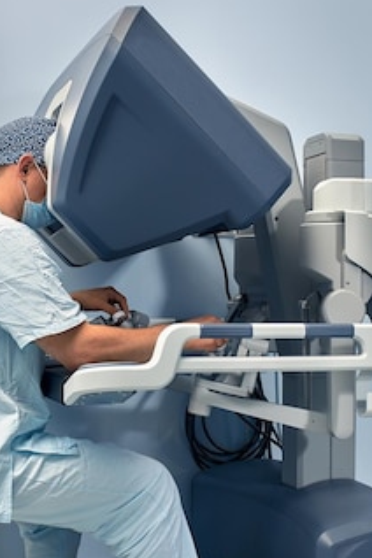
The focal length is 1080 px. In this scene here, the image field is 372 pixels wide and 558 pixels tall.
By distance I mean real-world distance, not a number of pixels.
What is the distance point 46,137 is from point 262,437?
125 centimetres

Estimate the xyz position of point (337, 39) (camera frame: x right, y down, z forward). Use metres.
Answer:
(0.48, -0.75, 3.44)

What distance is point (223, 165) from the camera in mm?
2375

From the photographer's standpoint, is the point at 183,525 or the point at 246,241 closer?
the point at 183,525

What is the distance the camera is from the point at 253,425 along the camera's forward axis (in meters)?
3.29

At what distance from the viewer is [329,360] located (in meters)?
2.34

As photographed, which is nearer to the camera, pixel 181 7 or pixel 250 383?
pixel 250 383

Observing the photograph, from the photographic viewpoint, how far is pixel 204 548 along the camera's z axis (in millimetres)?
3066

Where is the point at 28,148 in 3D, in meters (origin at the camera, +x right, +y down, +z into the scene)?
(-0.36, -0.30, 2.51)

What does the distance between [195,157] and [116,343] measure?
0.44m

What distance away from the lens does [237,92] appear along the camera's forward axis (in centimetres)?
334

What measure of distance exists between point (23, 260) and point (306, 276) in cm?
71

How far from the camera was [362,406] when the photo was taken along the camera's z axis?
2.52 m

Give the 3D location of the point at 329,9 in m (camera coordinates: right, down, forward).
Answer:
(0.45, -0.85, 3.43)

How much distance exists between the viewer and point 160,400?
3269mm

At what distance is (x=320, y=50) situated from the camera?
3422 millimetres

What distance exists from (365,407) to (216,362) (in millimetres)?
429

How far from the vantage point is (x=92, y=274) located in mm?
3206

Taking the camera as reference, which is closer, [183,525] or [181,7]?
[183,525]

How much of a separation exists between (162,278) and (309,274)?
2.59ft

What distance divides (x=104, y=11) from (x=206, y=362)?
1.36 m
